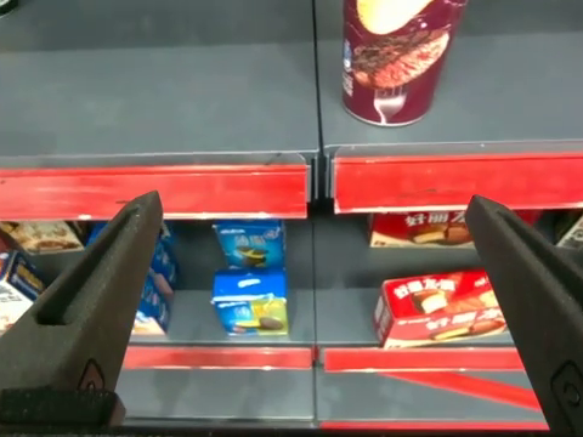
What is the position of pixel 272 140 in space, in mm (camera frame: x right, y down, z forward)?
(-13, -55, 283)

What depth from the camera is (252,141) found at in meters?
0.283

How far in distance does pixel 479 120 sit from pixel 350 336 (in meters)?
0.377

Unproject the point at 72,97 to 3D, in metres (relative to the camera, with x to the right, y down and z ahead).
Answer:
(-0.185, -0.102, 0.336)

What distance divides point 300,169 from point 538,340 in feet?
0.642

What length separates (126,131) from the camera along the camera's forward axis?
30.3cm

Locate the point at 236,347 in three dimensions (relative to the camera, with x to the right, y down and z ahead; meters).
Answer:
(-0.077, 0.181, 0.558)

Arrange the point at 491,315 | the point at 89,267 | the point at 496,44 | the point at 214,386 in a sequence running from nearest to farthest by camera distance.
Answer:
the point at 89,267
the point at 496,44
the point at 491,315
the point at 214,386

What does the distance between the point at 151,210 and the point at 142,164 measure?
0.192 metres

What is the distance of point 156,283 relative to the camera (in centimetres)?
52.5

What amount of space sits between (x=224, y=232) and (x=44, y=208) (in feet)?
0.916

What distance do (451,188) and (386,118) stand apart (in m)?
0.065

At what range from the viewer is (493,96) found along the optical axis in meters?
0.291

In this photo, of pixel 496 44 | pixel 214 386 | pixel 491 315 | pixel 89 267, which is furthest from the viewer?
pixel 214 386

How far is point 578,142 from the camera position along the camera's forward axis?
260 millimetres

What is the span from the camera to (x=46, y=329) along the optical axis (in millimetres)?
74

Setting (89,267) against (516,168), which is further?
(516,168)

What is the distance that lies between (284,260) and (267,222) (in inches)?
3.36

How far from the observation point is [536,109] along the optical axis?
0.281m

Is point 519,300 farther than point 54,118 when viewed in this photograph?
No

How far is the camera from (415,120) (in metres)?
0.278

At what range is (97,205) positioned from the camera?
285mm

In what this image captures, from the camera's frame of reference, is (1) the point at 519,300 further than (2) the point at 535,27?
No
